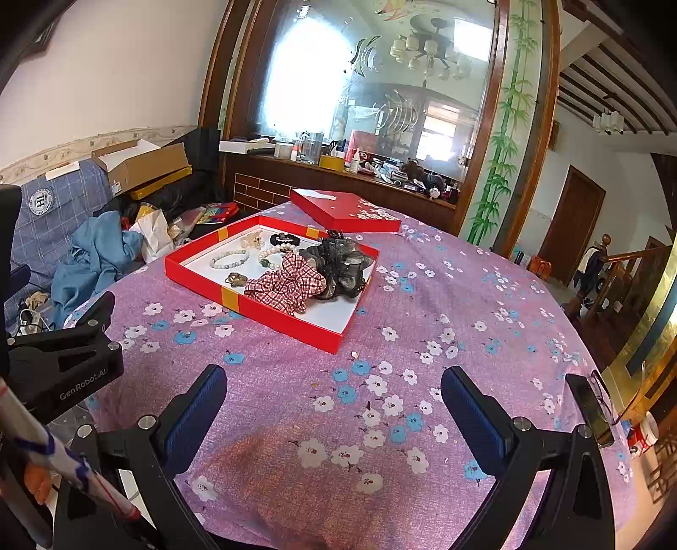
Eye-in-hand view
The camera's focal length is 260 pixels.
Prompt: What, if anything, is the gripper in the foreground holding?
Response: Nothing.

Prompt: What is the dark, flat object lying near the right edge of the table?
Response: It is a mobile phone.

Prompt: Which is the more faraway one, the red open box near (x=271, y=313) or the point at (x=185, y=424)? Answer in JSON.
Response: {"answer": "red open box near (x=271, y=313)"}

Prompt: In this picture, how far from the camera is the red lid near (x=343, y=210)? In cm, please. Answer in JSON.
Response: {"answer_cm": 63.6}

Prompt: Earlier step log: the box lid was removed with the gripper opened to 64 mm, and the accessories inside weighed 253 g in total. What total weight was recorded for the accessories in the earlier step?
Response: The recorded total weight of the accessories was 253 g.

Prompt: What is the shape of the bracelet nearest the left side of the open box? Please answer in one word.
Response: Round

